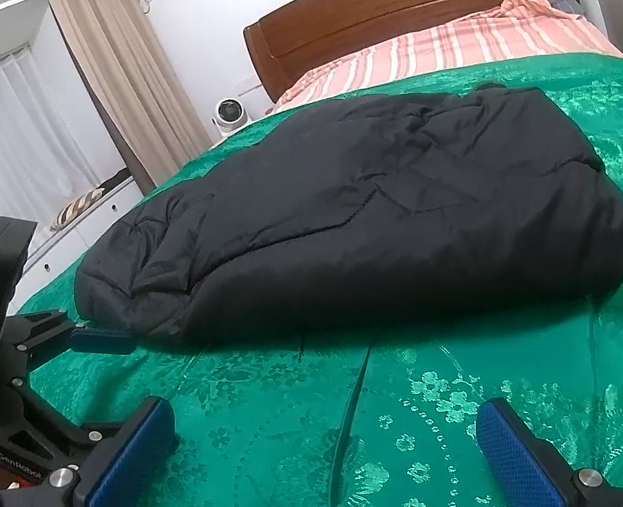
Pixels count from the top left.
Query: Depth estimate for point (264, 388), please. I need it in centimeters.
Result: 17.6 centimeters
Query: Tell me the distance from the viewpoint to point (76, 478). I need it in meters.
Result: 0.057 meters
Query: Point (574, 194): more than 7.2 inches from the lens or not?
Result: no
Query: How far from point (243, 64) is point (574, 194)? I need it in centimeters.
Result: 257.3 centimeters
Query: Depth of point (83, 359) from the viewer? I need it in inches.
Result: 12.1 inches
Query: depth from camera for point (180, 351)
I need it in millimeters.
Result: 240 millimeters
